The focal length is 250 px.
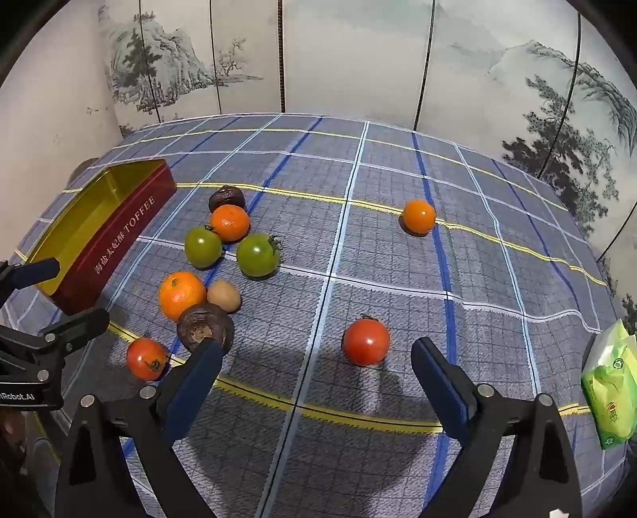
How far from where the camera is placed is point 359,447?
0.125m

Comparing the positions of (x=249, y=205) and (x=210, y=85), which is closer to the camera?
(x=249, y=205)

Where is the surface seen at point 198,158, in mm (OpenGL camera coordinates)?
(-203, 194, -359)

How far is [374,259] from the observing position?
0.221 m

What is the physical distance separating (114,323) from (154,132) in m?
0.635

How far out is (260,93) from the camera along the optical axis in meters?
0.797

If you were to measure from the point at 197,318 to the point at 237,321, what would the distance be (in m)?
0.037

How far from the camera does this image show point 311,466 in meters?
0.117

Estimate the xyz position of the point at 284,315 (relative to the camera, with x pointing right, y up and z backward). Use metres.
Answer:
(-0.023, -0.035, -0.185)

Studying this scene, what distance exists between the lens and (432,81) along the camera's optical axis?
55.2cm

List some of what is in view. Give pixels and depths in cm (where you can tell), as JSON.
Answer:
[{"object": "folding screen", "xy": [358, 60]}, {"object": "red tomato", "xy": [366, 343], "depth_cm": 14.6}, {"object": "green tissue pack", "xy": [609, 391]}, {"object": "toffee tin", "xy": [120, 235], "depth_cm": 21.0}, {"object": "blue plaid tablecloth", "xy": [398, 279], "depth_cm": 20.6}]

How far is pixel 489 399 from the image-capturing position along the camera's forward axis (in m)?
0.057

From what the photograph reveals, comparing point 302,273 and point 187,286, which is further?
point 302,273

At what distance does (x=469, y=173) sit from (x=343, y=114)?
59.0 cm

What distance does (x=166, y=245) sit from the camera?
231 millimetres

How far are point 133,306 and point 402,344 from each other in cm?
23.9

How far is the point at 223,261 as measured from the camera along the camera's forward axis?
21.6 centimetres
